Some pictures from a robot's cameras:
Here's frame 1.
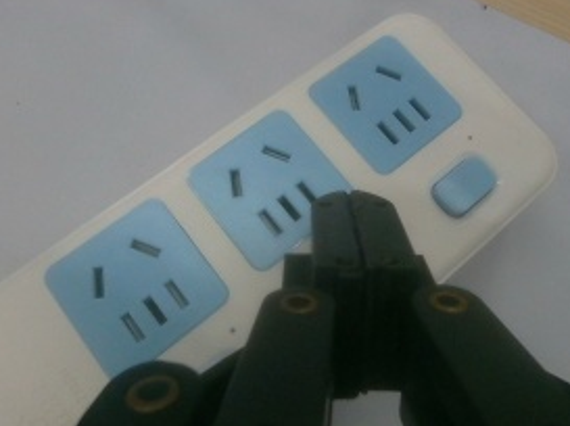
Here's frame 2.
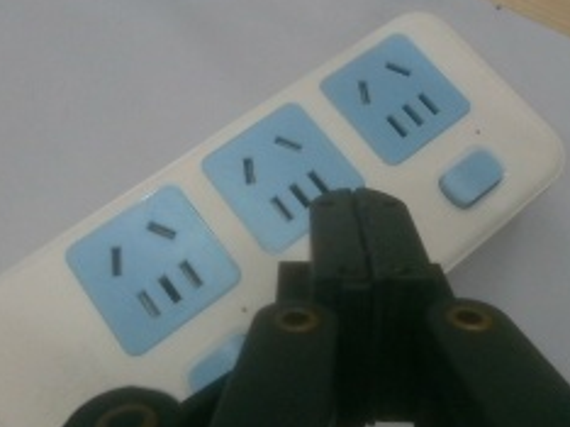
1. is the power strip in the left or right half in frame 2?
left
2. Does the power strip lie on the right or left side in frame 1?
right
